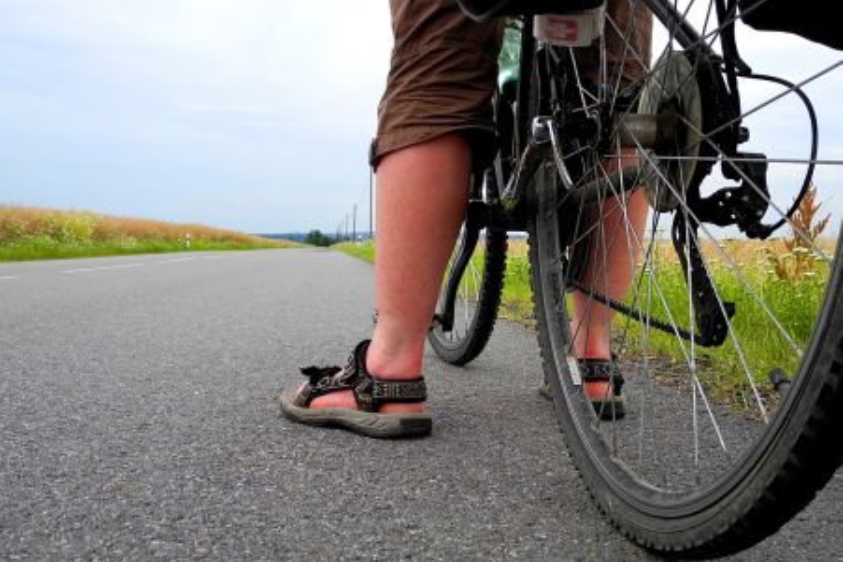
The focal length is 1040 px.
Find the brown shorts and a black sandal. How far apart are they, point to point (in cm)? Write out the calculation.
Brown shorts: at (464, 68), depth ≈ 163.9 cm
Black sandal: at (363, 396), depth ≈ 173.1 cm
Offset in the image plane ≈ 55.5 cm
Depth offset = 173.1 - 163.9 = 9.2 cm
Distance = sqrt(offset in the image plane^2 + depth offset^2) = sqrt(55.5^2 + 9.2^2) = 56.3 cm
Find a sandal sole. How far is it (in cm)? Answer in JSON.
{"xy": [359, 421], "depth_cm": 168.9}
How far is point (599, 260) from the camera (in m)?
1.73
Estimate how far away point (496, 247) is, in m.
2.00
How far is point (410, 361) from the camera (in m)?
1.73
